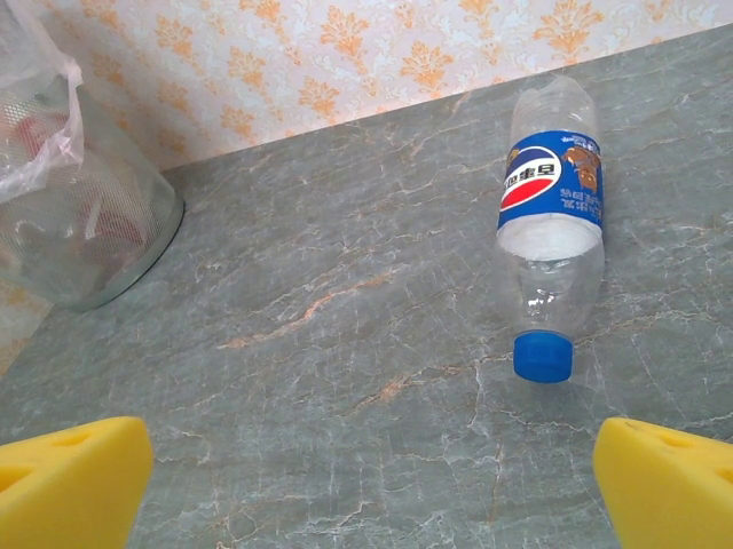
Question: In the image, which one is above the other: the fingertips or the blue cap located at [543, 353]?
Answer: In the image, the blue cap located at [543, 353] is above the fingertips.

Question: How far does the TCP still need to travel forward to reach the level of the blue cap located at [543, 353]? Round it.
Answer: About 12 centimeters along the axis.

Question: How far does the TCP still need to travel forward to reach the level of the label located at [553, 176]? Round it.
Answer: About 21 centimeters along the axis.

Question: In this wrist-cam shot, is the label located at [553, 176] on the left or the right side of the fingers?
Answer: From what I can see, right.

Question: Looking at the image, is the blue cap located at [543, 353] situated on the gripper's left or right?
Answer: Right, judging by the image.

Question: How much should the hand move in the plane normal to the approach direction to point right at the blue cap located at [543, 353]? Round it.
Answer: Go 9 centimeters to the right and 7 centimeters down.

